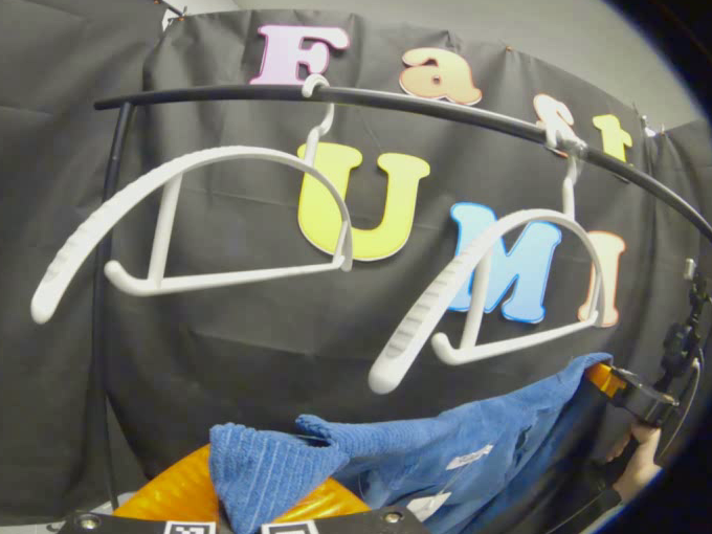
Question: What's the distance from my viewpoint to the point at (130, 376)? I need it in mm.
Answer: 794 mm

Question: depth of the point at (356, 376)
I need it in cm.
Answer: 80.6 cm

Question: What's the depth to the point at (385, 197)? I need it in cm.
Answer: 83.9 cm

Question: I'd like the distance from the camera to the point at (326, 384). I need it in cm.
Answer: 80.3 cm

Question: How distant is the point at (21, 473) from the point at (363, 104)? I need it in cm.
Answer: 130.2 cm

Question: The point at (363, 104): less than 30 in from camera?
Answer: Yes

